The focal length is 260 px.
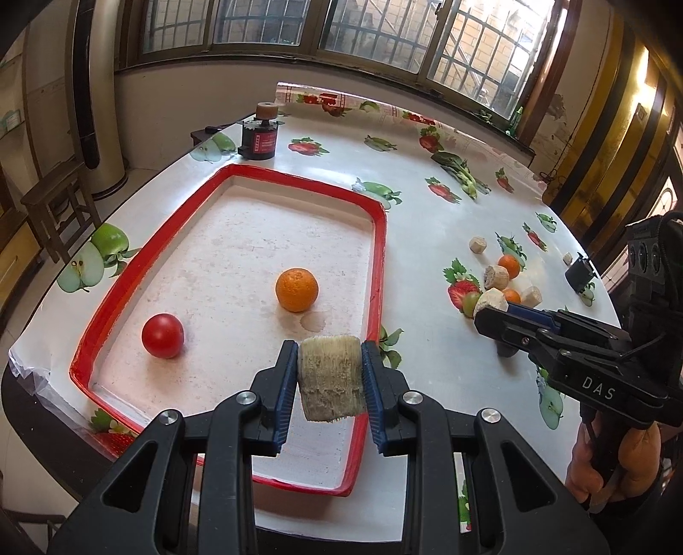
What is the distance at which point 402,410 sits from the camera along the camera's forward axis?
75 mm

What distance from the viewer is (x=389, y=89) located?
1054 mm

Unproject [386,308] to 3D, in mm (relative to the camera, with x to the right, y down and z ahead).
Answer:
(55, 26, 242)

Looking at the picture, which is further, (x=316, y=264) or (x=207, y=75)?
(x=207, y=75)

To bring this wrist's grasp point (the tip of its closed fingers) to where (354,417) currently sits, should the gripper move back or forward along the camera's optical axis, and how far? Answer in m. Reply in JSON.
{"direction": "forward", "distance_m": 0.038}

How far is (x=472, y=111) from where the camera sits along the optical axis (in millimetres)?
1082

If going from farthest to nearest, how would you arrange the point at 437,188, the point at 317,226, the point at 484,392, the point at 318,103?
the point at 318,103 > the point at 437,188 > the point at 317,226 > the point at 484,392

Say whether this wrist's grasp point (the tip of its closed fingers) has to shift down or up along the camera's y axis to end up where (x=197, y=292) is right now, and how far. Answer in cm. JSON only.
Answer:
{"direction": "up", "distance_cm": 2.4}

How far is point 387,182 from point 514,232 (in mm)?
292

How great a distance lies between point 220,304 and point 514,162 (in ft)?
2.774

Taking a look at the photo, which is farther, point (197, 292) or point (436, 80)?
point (436, 80)

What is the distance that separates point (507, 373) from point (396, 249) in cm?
19.2

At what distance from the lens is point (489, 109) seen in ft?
3.432

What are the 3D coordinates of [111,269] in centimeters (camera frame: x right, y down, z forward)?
(-21.1, -1.0, 19.2)

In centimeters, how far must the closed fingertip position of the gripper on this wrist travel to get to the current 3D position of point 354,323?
9.4

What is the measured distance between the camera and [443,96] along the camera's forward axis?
3.335 ft

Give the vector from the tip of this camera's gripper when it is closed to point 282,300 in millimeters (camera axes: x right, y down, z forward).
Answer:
(-35, -19, 72)

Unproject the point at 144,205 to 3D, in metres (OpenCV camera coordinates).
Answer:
(-0.211, -0.086, 0.241)

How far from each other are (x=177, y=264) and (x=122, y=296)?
66 mm

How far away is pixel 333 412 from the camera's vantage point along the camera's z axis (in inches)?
3.95

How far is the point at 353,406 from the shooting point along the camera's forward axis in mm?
102

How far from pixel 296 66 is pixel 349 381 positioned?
1.475 meters

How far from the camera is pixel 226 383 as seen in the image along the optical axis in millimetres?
165

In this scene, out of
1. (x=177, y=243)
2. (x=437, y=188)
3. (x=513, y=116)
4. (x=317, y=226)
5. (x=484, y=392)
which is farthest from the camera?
(x=513, y=116)

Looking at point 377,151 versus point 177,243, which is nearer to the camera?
point 177,243

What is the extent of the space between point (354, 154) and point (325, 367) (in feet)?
1.482

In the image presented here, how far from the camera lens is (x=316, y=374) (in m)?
0.103
